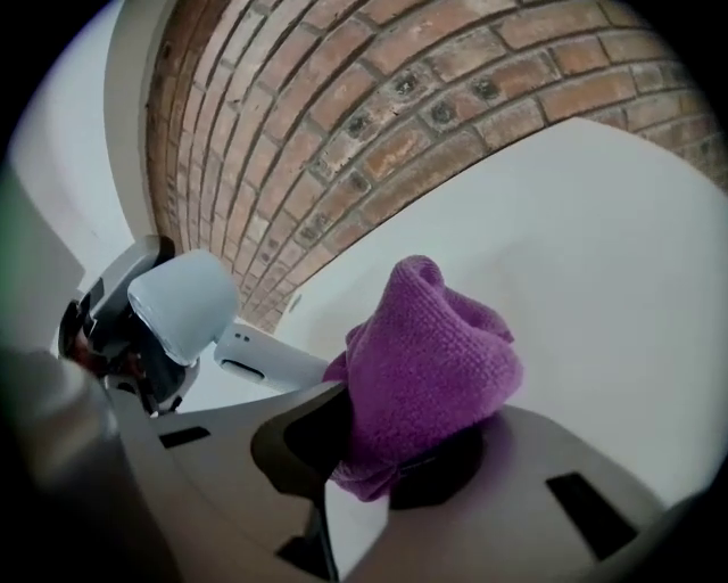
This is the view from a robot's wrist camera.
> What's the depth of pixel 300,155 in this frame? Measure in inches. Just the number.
9.5
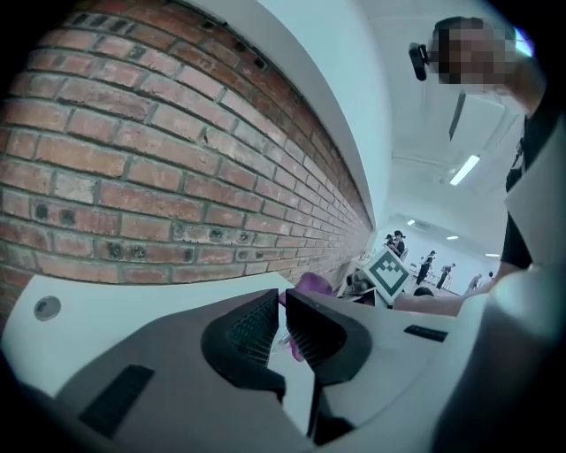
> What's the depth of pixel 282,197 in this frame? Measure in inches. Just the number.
19.2
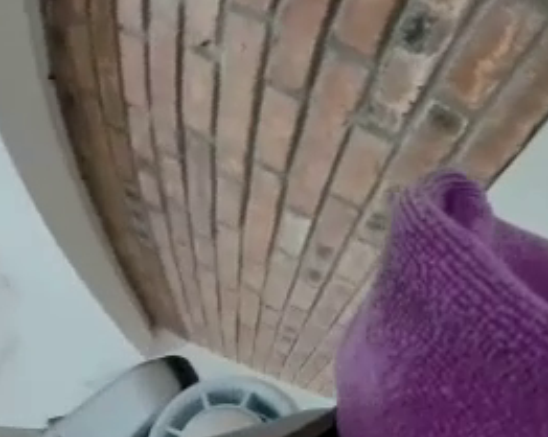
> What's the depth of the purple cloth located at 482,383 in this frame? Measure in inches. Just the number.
2.0
